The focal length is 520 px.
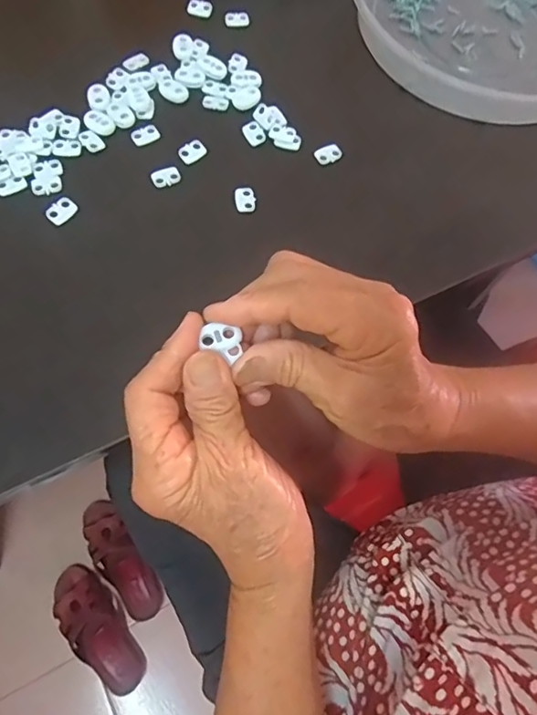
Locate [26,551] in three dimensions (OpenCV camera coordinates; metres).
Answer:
(-0.447, 0.359, 0.959)

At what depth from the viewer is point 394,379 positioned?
0.226 metres

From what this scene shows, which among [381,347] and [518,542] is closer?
[381,347]

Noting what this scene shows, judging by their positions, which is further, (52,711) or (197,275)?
(52,711)

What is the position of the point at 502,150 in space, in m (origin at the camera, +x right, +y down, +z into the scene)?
(0.178, -0.158, 0.393)

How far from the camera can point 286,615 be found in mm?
238

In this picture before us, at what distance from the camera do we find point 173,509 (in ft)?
0.718

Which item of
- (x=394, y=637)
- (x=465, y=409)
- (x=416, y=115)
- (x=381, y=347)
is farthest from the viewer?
(x=416, y=115)

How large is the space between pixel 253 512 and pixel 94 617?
817mm

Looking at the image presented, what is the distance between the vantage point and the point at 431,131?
384mm

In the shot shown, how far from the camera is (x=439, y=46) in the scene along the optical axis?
16.58 inches

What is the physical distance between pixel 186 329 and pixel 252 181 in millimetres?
159

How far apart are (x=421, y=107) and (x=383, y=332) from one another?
26.0cm

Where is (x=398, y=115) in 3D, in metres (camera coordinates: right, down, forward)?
(0.097, -0.181, 0.386)

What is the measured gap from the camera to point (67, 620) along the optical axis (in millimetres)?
876

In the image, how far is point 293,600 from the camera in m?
0.239

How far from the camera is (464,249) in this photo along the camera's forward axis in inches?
15.50

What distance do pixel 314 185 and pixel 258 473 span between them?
22.0 cm

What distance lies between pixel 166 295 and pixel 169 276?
1.3 centimetres

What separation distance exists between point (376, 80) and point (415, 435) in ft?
0.980

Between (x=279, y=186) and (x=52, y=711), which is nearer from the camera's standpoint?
(x=279, y=186)

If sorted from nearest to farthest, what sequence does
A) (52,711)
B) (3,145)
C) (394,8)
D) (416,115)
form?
(3,145) → (416,115) → (394,8) → (52,711)

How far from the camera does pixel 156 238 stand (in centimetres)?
33.9
